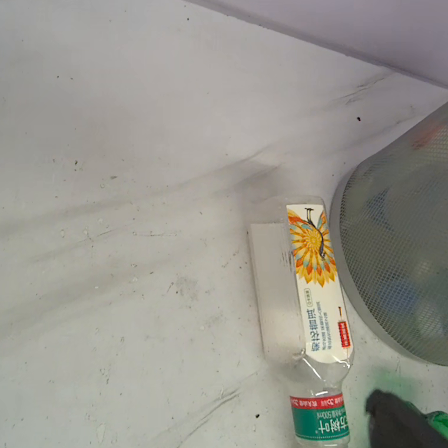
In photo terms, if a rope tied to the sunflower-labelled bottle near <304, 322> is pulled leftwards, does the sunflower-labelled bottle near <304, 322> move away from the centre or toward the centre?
toward the centre
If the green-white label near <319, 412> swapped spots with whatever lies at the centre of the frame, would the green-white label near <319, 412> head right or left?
left
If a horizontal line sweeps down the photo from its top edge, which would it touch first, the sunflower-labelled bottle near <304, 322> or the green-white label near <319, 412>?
the sunflower-labelled bottle
